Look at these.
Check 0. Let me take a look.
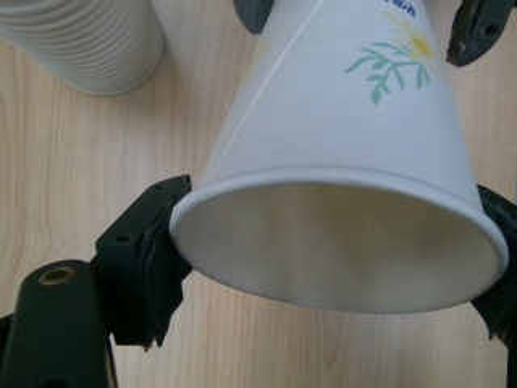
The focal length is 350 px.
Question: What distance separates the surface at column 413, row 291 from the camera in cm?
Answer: Approx. 8.7 cm.

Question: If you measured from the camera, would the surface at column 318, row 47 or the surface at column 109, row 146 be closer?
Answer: The surface at column 318, row 47.

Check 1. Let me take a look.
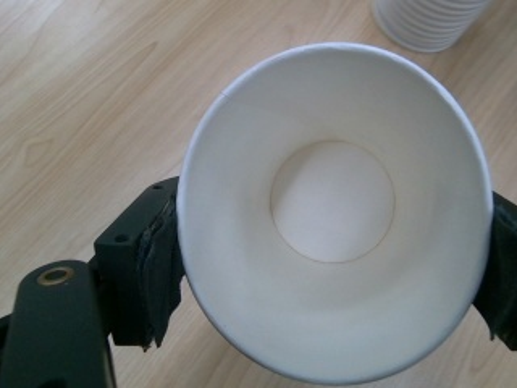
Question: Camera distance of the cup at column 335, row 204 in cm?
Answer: Approx. 12.9 cm.

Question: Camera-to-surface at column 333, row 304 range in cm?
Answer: Approx. 9.6 cm.

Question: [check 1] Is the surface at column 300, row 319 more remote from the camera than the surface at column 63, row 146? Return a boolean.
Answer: False

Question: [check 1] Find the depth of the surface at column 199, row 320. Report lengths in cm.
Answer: Approx. 19.4 cm.

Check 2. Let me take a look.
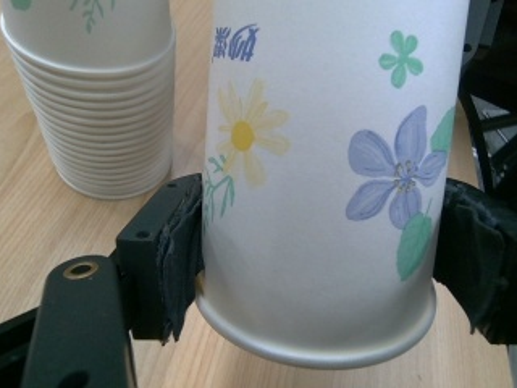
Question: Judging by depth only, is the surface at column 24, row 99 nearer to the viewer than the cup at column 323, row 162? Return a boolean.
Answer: False

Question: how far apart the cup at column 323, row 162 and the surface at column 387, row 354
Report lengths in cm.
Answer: Approx. 4.8 cm.

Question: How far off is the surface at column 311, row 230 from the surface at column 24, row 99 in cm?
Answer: Approx. 26.1 cm.

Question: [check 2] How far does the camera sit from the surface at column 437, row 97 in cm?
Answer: Approx. 6.8 cm.

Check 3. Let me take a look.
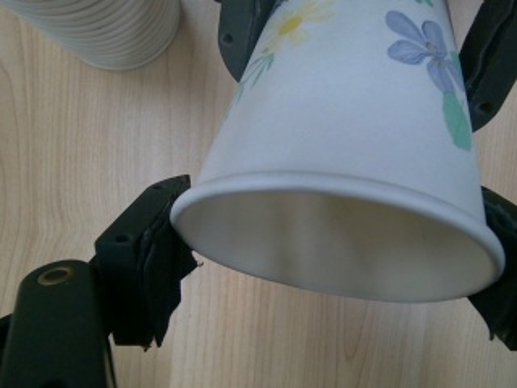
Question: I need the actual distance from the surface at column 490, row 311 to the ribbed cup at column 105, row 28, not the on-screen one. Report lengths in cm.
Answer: Approx. 17.1 cm.

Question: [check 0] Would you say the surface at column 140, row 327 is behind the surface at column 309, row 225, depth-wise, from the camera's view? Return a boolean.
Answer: False

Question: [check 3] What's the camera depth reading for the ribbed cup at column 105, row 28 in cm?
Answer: Approx. 15.4 cm.

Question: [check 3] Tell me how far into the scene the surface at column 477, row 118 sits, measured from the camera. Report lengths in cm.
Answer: Approx. 8.8 cm.

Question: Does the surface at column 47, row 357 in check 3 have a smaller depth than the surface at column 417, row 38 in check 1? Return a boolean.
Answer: True

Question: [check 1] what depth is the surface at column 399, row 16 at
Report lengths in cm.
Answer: Approx. 23.5 cm.

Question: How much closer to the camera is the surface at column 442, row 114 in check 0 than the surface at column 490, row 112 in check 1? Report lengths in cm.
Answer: 18.1 cm.

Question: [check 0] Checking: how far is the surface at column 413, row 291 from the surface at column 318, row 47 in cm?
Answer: Approx. 6.3 cm.

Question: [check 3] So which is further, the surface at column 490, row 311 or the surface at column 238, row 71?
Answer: The surface at column 238, row 71.

